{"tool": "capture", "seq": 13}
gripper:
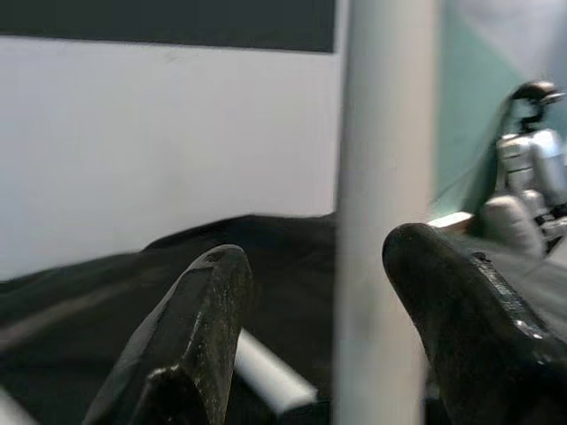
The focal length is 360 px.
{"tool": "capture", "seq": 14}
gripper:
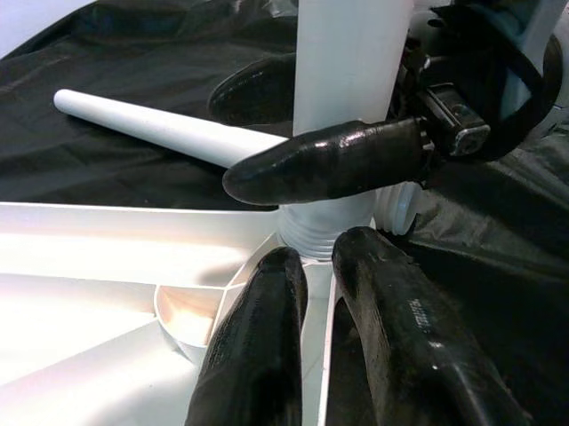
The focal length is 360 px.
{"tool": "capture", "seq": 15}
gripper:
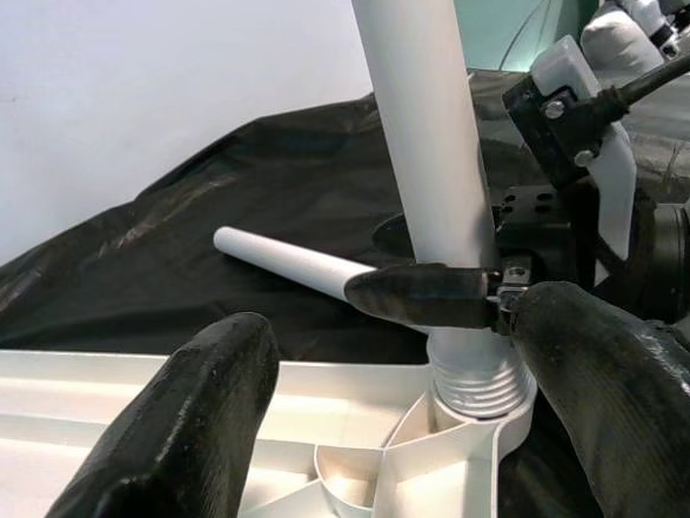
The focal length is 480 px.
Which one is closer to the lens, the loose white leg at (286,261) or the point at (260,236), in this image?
The loose white leg at (286,261)
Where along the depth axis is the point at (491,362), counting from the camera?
8.6 in
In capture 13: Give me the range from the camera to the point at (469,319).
2.6 in
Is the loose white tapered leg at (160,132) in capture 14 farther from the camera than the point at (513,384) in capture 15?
Yes
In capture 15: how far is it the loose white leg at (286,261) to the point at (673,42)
45.1 in
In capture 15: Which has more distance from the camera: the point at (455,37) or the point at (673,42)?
The point at (673,42)
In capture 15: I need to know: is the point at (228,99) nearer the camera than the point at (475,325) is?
No
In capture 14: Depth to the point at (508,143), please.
5.6 in
